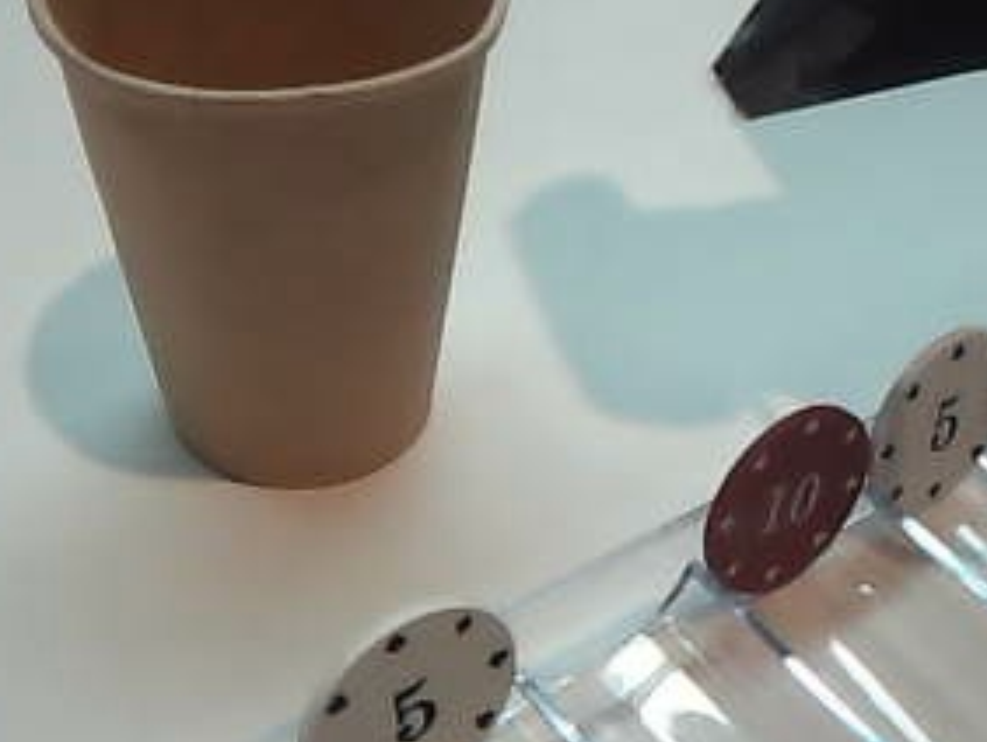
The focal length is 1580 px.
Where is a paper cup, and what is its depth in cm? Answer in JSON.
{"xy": [278, 169], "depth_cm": 24.6}
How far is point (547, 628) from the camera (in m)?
0.282
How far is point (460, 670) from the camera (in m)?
0.243
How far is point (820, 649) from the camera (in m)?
0.284
